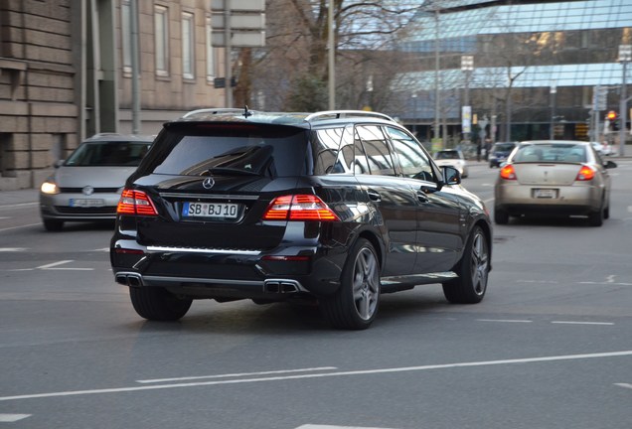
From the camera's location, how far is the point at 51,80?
36906 mm

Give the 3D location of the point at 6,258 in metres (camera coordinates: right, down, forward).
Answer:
(-3.84, 0.55, 15.30)

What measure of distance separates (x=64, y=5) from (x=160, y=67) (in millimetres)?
8571

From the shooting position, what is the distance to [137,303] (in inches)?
363

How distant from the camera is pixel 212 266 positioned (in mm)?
8312

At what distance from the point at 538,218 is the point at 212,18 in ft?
34.0

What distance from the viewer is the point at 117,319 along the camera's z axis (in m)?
9.53

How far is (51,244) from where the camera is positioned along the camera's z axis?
17.2 metres

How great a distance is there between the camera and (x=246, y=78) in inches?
1967

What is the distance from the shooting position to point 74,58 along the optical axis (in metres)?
38.3

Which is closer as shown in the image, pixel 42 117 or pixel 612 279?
pixel 612 279

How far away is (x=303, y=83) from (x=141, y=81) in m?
5.99

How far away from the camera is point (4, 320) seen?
375 inches

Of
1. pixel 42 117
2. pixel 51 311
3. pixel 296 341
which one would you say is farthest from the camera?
pixel 42 117

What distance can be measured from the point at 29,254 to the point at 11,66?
18.9 metres

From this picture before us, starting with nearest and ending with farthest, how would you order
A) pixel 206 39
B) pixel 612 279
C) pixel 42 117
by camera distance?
1. pixel 612 279
2. pixel 42 117
3. pixel 206 39

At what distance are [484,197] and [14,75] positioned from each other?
43.8 ft

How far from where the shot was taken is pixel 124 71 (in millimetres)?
42562

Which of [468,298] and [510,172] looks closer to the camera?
[468,298]

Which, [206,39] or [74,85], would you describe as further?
[206,39]

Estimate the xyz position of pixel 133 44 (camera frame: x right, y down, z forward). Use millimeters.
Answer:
(-4872, -4554, 32938)

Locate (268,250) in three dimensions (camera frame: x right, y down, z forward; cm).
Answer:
(-32, 24, 827)

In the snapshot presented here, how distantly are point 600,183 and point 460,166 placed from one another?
26025 mm
